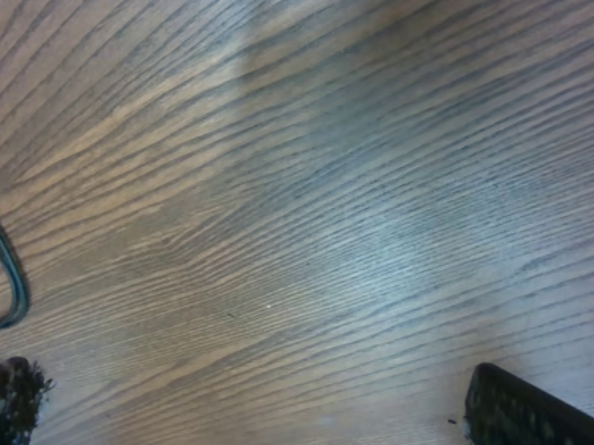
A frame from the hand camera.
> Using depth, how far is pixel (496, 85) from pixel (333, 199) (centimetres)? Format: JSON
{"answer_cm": 9}
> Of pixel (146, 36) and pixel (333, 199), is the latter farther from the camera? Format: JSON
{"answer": true}
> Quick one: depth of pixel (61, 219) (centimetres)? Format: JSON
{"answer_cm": 25}
